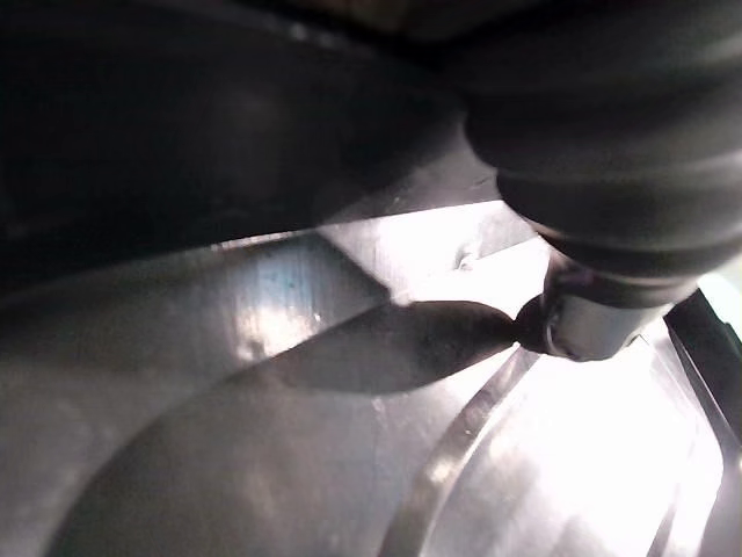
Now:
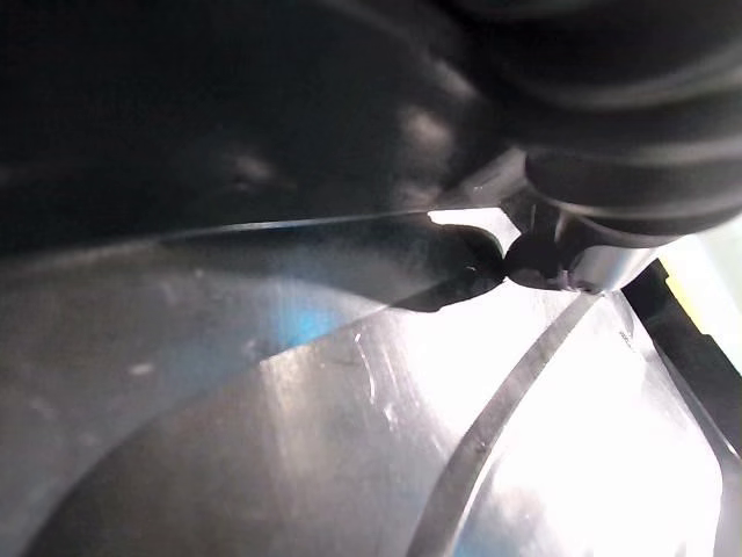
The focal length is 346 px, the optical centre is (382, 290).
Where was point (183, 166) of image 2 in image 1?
on the gripper
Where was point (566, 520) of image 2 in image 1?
out of view
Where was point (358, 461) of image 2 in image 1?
out of view
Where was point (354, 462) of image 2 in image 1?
out of view
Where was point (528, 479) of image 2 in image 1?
out of view
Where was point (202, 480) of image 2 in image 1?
out of view
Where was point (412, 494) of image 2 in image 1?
out of view
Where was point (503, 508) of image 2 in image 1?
out of view
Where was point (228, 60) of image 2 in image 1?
on the gripper
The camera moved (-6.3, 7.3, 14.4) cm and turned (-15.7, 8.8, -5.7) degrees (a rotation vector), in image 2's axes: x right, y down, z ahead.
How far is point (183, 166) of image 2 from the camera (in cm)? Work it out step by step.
Match in image 1: it moves with the camera, so can't triangulate
Estimated depth ~ 4.0 cm
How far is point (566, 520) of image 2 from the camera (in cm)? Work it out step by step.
Match in image 1: out of view, so can't triangulate
Estimated depth ~ 8.8 cm
